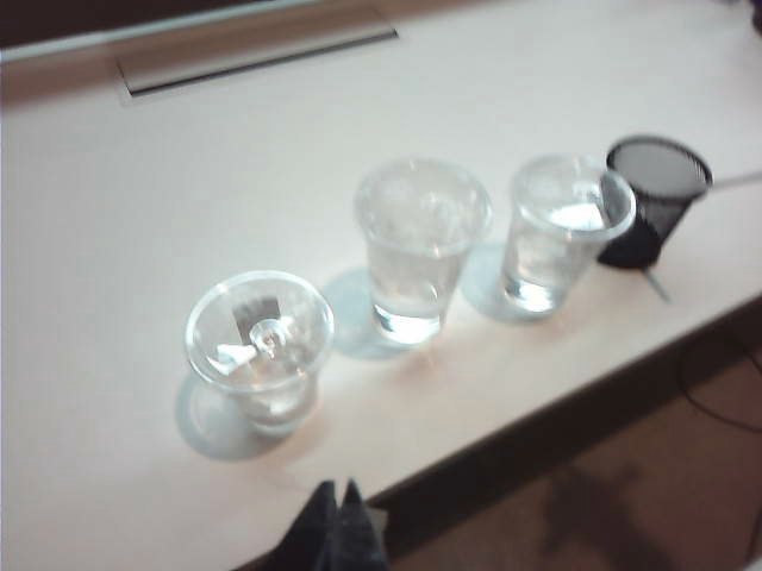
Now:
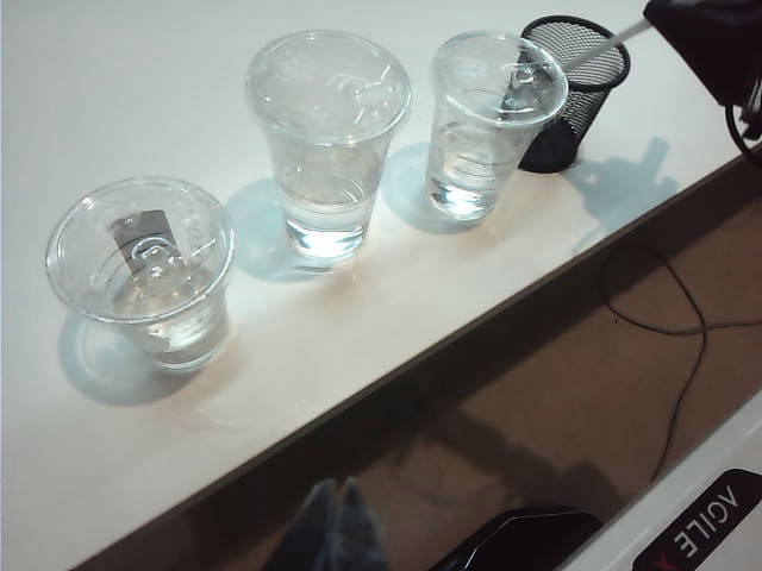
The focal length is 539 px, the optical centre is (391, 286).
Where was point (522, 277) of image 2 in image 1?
[588, 371]
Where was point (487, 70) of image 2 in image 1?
[560, 190]
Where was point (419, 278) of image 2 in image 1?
[489, 365]
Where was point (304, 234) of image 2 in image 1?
[388, 319]
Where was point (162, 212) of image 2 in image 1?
[276, 300]
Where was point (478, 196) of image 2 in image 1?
[549, 292]
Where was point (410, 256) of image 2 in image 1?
[481, 343]
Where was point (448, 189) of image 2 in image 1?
[520, 284]
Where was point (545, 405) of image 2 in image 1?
[616, 495]
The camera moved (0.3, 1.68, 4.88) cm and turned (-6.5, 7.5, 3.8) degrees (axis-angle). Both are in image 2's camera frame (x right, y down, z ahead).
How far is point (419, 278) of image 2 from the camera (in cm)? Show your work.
Same point in image 1: (489, 365)
Lens distortion: small
With the camera's turn undone = (489, 365) rotated by (6.5, -7.5, -3.8) degrees = (420, 298)
Shift in y = 298 − 278 = 20 px
Pixels from centre = 298 − 286 = 12 px
Depth = (focal length × move down − pixels from centre × move ahead) ÷ shift = (539 × 1.68 − 12 × 4.88) ÷ 20 = (905.52 − 58.56) ÷ 20 = 846.96 ÷ 20 = 42.3 cm
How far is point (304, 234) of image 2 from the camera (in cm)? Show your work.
Same point in image 1: (388, 319)
Lens distortion: small
With the camera's turn undone = (388, 319) rotated by (6.5, -7.5, -3.8) degrees = (317, 260)
Shift in y = 260 − 234 = 26 px
Pixels from centre = 260 − 286 = -26 px
Depth = (focal length × move down − pixels from centre × move ahead) ÷ shift = (539 × 1.68 − (-26) × 4.88) ÷ 26 = (905.52 − (-126.88)) ÷ 26 = 1032.4 ÷ 26 = 39.7 cm
